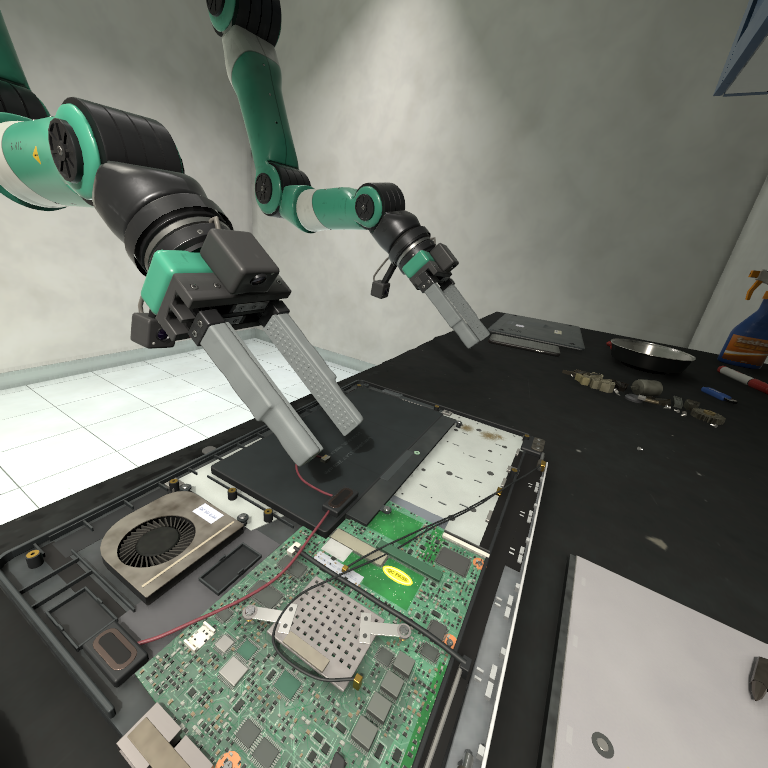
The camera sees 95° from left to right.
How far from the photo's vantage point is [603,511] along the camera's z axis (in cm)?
29.0

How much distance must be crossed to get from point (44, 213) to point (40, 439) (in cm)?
117.4

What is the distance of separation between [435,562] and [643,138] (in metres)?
2.125

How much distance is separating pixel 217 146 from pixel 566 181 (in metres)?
2.266

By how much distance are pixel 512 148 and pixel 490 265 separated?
57.7cm

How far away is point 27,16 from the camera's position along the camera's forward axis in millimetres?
1558

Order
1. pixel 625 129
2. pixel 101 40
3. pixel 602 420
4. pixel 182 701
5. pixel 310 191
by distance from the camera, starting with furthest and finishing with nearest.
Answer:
1. pixel 101 40
2. pixel 625 129
3. pixel 310 191
4. pixel 602 420
5. pixel 182 701

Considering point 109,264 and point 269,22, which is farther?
point 109,264

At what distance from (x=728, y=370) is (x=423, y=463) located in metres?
0.845

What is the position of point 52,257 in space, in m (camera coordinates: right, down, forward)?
(-1.759, -0.671, 1.855)

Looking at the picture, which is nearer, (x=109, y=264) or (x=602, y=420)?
(x=602, y=420)

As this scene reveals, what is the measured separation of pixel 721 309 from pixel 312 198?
171.8 centimetres

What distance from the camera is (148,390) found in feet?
6.591

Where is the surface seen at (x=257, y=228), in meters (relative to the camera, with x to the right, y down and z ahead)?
(-1.021, -1.255, 2.821)

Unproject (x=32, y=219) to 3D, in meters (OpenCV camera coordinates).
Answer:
(-1.760, -0.824, 1.751)

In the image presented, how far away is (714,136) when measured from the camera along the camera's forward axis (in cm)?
144.8

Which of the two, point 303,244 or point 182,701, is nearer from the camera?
point 182,701

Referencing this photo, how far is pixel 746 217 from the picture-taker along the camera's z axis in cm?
146.6

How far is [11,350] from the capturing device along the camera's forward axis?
182.0 cm

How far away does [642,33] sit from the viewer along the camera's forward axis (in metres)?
1.470

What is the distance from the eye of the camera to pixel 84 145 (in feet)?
0.716

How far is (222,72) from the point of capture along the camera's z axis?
2318 millimetres

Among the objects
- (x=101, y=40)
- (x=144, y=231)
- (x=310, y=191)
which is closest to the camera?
(x=144, y=231)
